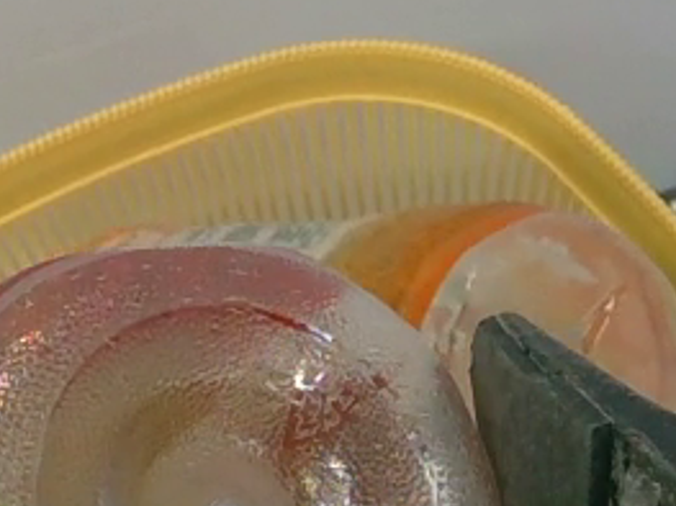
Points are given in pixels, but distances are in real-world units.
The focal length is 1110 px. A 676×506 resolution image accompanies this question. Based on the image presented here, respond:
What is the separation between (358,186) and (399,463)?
0.777 feet

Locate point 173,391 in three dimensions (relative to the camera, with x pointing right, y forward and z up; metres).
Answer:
(-0.018, 0.122, -0.015)

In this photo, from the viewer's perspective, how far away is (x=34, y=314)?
0.120 m

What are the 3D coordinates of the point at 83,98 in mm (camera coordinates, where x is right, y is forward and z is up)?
(-108, 456, 65)

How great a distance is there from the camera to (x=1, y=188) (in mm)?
320

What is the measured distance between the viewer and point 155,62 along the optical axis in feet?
1.491

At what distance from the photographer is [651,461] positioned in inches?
3.79

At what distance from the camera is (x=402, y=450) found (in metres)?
0.123

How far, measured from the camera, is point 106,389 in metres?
0.119

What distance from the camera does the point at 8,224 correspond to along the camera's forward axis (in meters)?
0.323

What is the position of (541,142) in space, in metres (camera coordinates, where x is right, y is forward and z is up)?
(0.056, 0.321, 0.031)

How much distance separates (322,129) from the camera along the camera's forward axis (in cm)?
34.4

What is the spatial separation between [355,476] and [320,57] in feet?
0.738

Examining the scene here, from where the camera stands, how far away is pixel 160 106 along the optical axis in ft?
1.085

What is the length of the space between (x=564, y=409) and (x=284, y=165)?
24.1 centimetres

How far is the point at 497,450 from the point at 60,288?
0.056m

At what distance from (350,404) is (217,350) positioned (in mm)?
16
